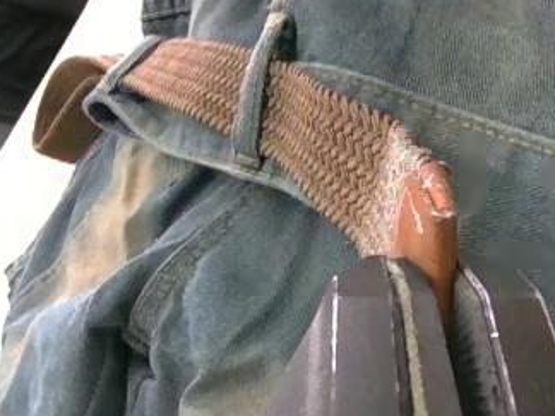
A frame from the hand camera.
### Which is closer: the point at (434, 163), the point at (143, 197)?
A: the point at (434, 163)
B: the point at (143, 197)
A

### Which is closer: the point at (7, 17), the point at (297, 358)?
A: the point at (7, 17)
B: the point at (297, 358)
B

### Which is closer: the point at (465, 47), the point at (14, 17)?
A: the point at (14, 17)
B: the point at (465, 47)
B

